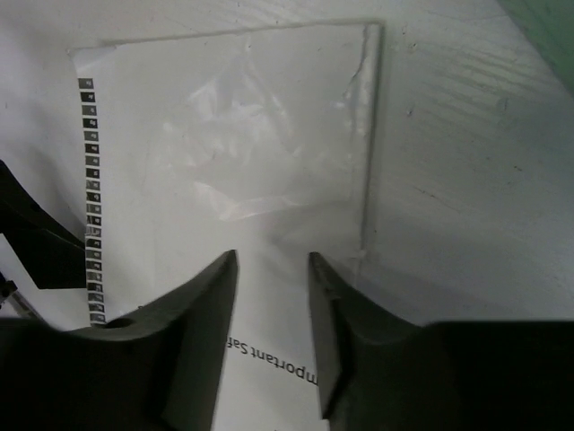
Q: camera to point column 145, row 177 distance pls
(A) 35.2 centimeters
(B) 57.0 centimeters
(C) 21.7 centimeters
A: (C) 21.7 centimeters
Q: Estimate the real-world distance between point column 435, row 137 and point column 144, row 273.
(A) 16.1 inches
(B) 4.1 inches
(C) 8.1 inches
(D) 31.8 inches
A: (C) 8.1 inches
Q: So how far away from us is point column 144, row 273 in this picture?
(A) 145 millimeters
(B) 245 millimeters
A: (B) 245 millimeters
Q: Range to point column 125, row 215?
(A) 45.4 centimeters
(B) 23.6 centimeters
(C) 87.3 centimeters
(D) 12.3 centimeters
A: (B) 23.6 centimeters
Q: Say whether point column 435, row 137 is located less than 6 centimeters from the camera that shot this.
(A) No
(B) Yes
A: (A) No
